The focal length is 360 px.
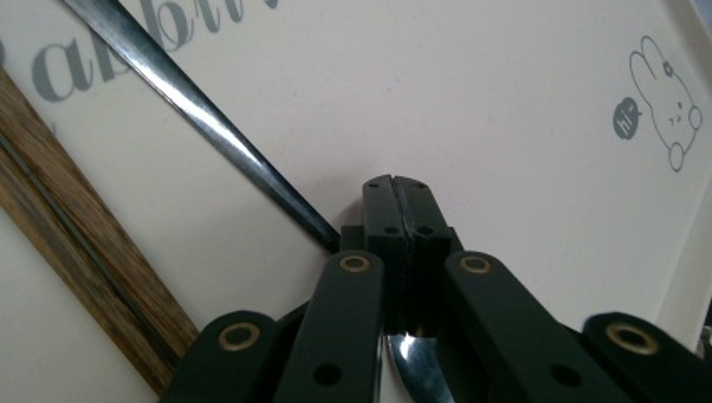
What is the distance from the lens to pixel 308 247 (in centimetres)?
10.3

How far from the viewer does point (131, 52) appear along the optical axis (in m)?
0.09

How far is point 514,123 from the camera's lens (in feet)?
0.47

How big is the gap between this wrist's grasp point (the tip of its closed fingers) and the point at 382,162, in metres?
0.02

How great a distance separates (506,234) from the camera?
13.7cm

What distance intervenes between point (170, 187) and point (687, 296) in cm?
25.1

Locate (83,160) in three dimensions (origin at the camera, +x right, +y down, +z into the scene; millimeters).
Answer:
(-59, -9, 79)

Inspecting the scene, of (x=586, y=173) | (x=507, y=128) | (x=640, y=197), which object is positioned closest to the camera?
(x=507, y=128)

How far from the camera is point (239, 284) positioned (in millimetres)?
93

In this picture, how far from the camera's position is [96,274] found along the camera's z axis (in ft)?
0.25

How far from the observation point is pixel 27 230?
0.07 m

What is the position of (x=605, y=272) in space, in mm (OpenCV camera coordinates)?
(114, 33, 164)

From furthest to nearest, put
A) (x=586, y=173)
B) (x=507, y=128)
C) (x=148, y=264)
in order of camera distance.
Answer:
1. (x=586, y=173)
2. (x=507, y=128)
3. (x=148, y=264)

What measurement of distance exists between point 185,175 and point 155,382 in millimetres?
47

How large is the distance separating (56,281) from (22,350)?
14 mm

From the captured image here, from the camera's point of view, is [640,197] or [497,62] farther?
[640,197]

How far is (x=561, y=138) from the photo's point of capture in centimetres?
15.8

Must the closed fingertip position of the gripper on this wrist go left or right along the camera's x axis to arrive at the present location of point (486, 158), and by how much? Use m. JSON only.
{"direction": "right", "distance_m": 0.039}

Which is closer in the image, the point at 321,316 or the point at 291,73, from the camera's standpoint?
the point at 321,316

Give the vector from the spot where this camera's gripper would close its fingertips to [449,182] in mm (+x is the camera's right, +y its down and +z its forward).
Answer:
(22, -13, 14)

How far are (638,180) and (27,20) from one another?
0.24 metres

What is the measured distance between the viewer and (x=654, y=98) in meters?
0.21

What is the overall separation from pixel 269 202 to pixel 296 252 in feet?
0.05

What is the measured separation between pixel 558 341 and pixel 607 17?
0.22 metres

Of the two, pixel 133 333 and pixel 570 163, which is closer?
pixel 133 333

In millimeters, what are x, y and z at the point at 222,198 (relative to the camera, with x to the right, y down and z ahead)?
(-33, 0, 92)

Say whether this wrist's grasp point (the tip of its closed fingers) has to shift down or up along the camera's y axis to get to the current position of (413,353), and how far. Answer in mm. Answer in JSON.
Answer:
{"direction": "down", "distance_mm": 33}
